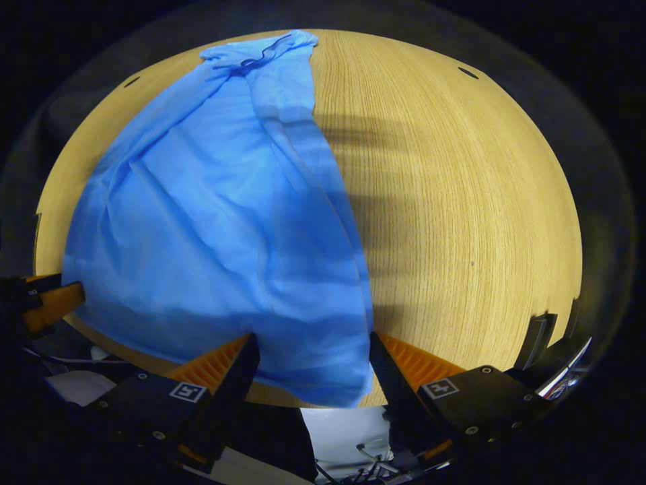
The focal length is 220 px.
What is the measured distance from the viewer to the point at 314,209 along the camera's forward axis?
14.0 cm

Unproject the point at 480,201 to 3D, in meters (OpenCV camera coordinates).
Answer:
(0.150, -0.044, 0.160)

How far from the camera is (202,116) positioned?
0.156 m

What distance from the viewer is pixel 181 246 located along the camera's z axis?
13.1 cm

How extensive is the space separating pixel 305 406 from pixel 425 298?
0.135 meters

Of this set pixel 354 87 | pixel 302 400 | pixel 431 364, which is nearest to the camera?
pixel 431 364

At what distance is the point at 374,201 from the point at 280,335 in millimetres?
124

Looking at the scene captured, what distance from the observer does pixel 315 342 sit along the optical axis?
125 millimetres

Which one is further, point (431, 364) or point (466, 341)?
point (466, 341)

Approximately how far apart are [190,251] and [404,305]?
0.158 metres

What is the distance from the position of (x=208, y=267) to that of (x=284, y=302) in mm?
59

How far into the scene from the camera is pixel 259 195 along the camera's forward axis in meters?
0.142

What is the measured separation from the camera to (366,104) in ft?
0.577

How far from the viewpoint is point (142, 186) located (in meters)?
0.134

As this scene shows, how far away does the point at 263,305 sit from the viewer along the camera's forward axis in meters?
0.129

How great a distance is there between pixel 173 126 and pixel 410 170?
0.232m

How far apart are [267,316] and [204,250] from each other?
2.65 inches

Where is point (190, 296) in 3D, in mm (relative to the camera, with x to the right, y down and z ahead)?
(-93, 43, 126)

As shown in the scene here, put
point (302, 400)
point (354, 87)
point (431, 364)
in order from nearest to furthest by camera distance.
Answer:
point (431, 364)
point (302, 400)
point (354, 87)

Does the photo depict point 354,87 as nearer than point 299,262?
No

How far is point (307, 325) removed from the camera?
127mm

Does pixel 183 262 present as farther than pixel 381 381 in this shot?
Yes

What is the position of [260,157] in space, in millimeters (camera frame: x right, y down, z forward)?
(-46, -74, 148)
